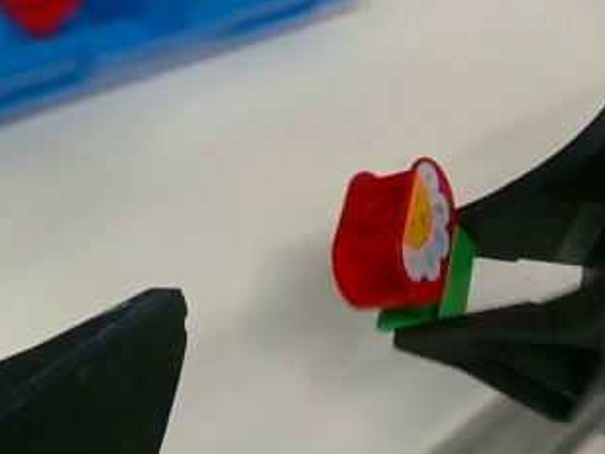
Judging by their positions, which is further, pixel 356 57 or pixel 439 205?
pixel 356 57

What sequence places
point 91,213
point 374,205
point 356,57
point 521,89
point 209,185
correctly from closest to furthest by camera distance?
point 374,205, point 91,213, point 209,185, point 356,57, point 521,89

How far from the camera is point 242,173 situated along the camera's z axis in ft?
1.535

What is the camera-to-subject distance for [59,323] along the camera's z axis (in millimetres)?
402

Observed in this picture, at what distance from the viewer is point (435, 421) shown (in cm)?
48.0

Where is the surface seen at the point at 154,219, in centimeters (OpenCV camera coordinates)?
(-7.9, -0.4, 43.7)

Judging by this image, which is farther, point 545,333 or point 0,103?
point 0,103

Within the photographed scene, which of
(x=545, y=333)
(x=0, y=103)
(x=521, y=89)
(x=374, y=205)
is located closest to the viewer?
(x=545, y=333)

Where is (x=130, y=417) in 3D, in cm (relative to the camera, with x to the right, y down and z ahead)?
(-2.7, 3.1, 12.9)

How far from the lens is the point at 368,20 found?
54.5 centimetres

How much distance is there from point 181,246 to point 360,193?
0.509ft

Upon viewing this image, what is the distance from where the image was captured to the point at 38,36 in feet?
1.409

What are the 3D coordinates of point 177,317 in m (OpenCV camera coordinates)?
(-0.024, 0.018, 0.155)

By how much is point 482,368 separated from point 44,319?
0.219 meters

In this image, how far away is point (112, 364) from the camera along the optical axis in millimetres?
122

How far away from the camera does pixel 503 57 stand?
596 mm

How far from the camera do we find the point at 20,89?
15.42 inches

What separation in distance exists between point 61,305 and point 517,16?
1.383 feet

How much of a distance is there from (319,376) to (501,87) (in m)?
0.277

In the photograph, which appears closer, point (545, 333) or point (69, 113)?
point (545, 333)

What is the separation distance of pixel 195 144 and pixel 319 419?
0.570ft

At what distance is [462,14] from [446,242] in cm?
33.2

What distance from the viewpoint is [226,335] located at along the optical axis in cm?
43.7
